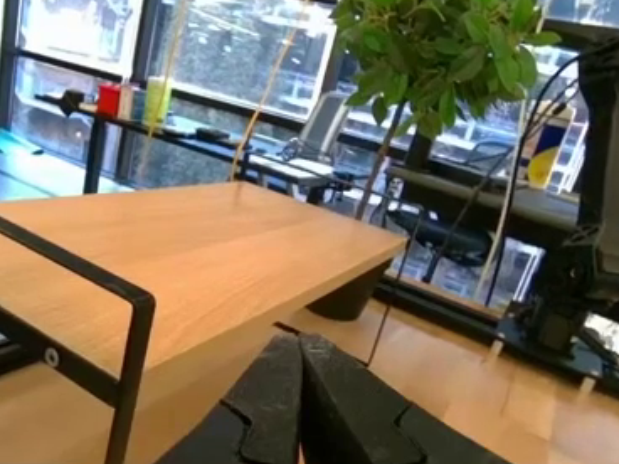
| the shelf at [180, 254] distance to camera | 352 mm |
| the spot at pixel [392, 105] camera range | 605 mm |
| how much farther the spot at pixel [132, 10] is than the spot at pixel [313, 298] | 3475 mm |
| camera range to the spot at pixel [554, 163] | 1534 mm |
